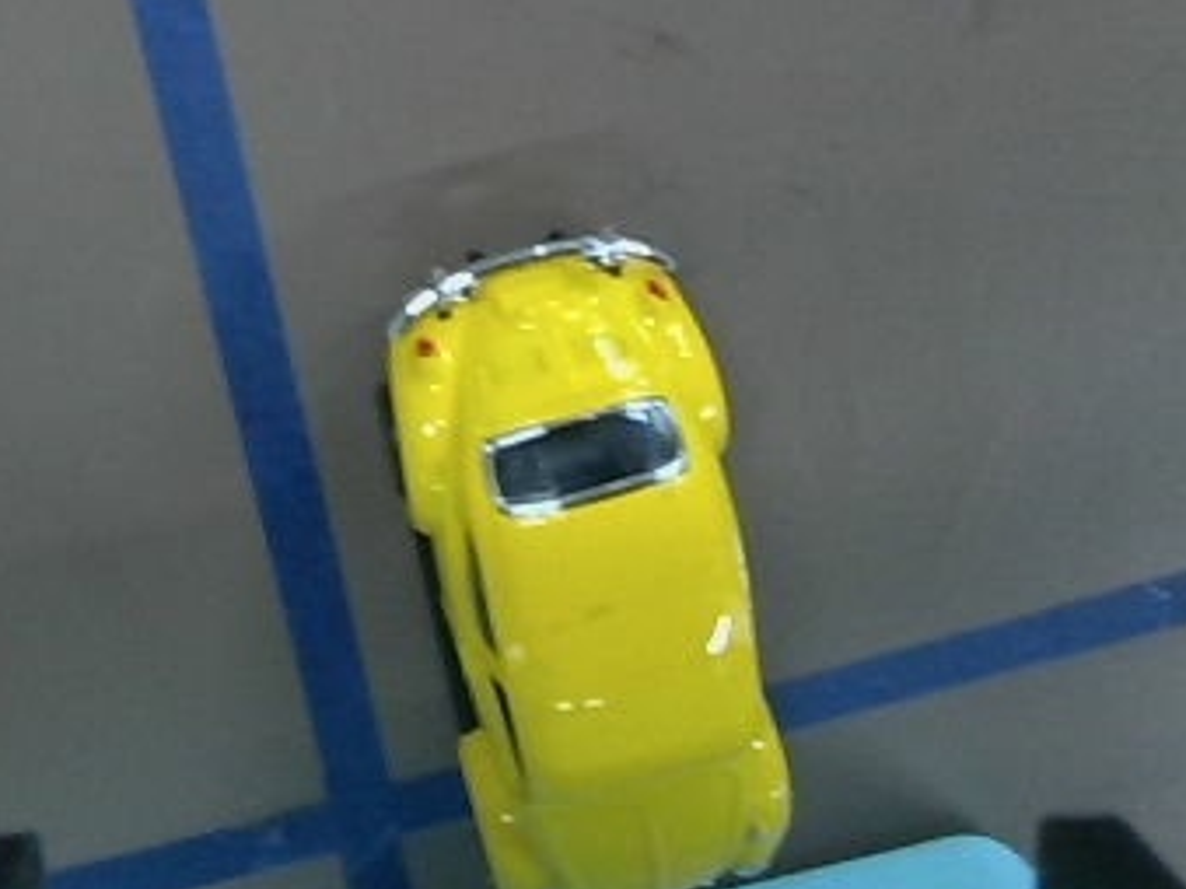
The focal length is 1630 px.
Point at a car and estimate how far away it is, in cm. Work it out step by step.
Pixel: (554, 379)
Edge pixels: (434, 608), (739, 543)
Size in the image = √((739 − 434)² + (608 − 543)²) = 312 px
Physical size ≈ 4.4 cm
Depth = focal length × physical size ÷ size in the image = 1630 × 4.4 ÷ 312 = 23.0 cm
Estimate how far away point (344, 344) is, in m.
0.239
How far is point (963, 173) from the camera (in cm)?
24.4
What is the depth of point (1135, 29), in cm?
24.1
